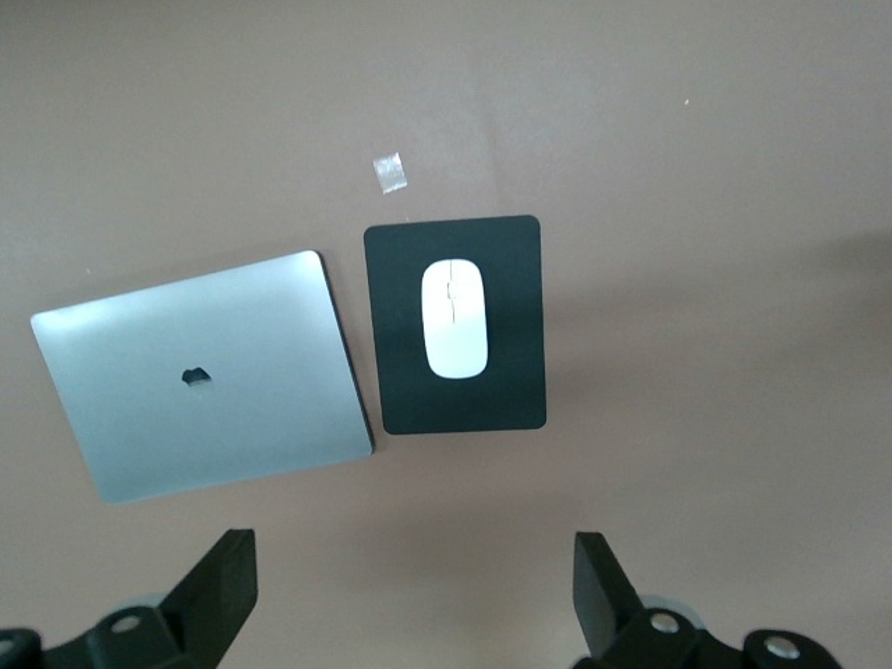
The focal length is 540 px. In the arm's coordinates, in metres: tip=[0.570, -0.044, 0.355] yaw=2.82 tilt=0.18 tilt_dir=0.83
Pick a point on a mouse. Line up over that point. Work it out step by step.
Mouse: pixel (455, 319)
Going straight down, the gripper lands at: (467, 311)
Gap right in the picture: about -0.011 m
Gap up in the picture: about -0.008 m
Picture right, in the arm's axes = (cos(yaw), sin(yaw)) = (cos(2.82), sin(2.82)) = (-0.949, 0.316)
Picture up, in the arm's axes = (-sin(yaw), cos(yaw)) = (-0.316, -0.949)
Move = gap right * picture right + gap up * picture up = -0.011 * (-0.949, 0.316) + (-0.008) * (-0.316, -0.949) = (0.013, 0.004) m
New position = tip + move = (0.570, -0.044) + (0.013, 0.004) = (0.583, -0.040) m
Distance to move = sqrt(0.013^2 + 0.004^2) = 0.014 m
Lined up to begin with (within 0.02 m)? 0.014 < 0.02, so yes
